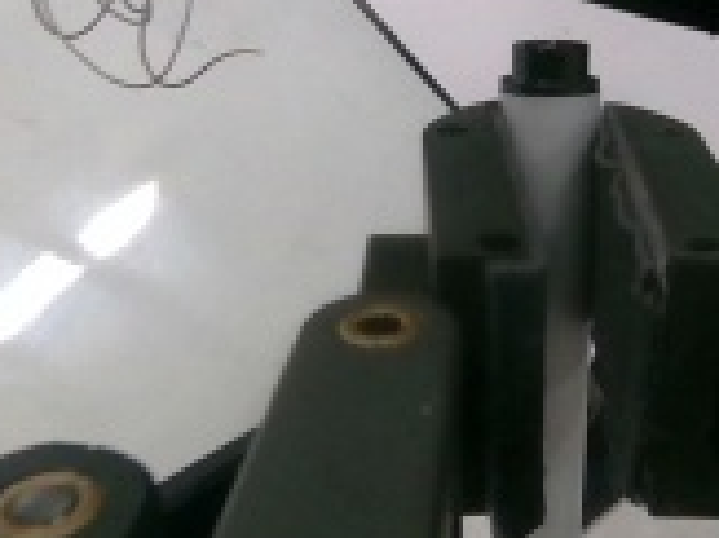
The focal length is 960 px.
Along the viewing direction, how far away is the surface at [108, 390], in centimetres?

22

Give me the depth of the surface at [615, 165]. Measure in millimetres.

102

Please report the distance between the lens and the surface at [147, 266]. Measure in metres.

0.23

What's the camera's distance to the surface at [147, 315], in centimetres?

23

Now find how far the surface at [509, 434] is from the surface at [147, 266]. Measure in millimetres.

157

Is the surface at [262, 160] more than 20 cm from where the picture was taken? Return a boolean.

true

